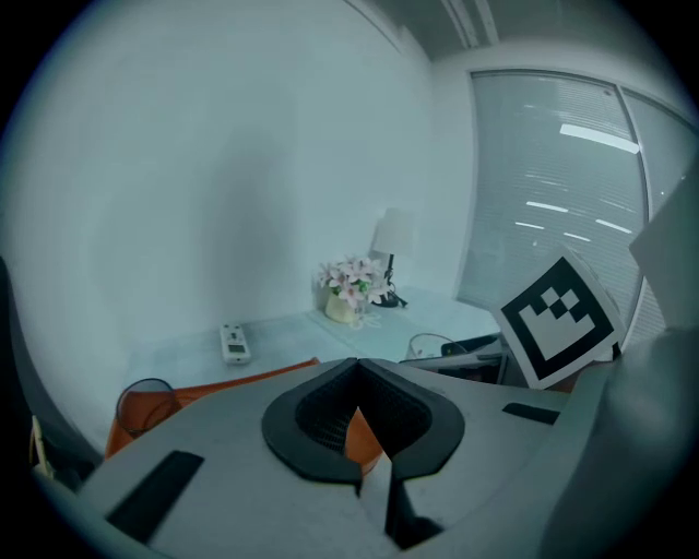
Estimate depth: the tray at (236, 380).
[A] 146 mm [B] 77 mm
[A]
Report the depth value at pixel (282, 173).
[A] 340 mm [B] 183 mm
[A]
How far apart, point to point, are pixel (282, 173) and the tray at (236, 380)?
[A] 419 mm [B] 622 mm [C] 923 mm
[A]
Pixel (446, 161) is how far from pixel (478, 322)?
[A] 901 mm [B] 1599 mm
[A]
which one closer to camera, pixel (213, 237) or pixel (488, 325)?
[A] pixel (488, 325) [B] pixel (213, 237)
[B]
Find the distance between pixel (286, 284) and the camera.
[A] 432 mm [B] 308 mm
[A]
Please tell me the depth of pixel (413, 385) as seen from the camera.
[A] 169 mm [B] 44 mm [C] 108 mm [D] 68 mm
[D]
I need to know: is pixel (478, 322) over 900 mm from the camera?
[A] Yes [B] No
[B]
